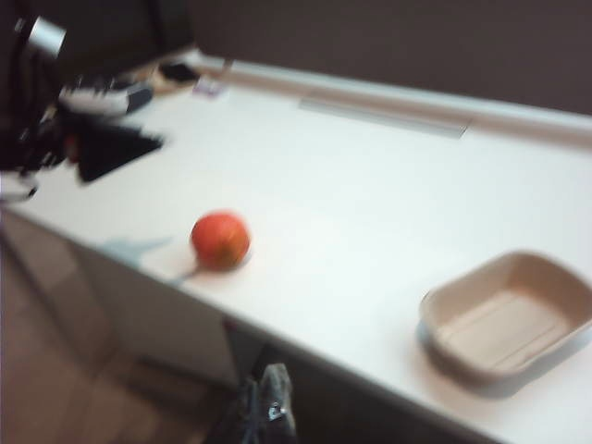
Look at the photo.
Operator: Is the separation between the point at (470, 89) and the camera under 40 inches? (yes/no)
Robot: Yes.
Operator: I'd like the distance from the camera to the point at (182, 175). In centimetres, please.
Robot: 74.9 centimetres.
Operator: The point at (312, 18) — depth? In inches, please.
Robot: 37.7 inches.
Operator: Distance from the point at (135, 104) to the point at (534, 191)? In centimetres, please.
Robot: 82.7 centimetres.
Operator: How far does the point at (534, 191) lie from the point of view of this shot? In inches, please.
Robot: 25.9 inches.
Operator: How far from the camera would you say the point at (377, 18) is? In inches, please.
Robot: 34.8 inches.
